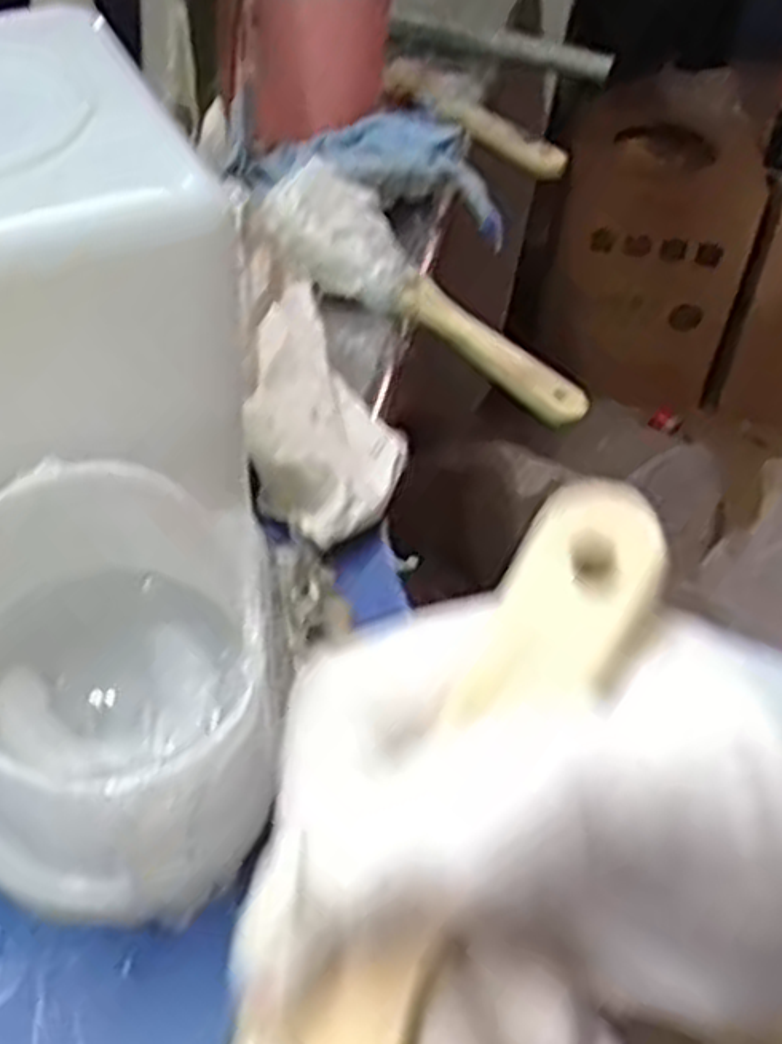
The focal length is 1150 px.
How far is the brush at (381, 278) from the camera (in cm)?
57.5
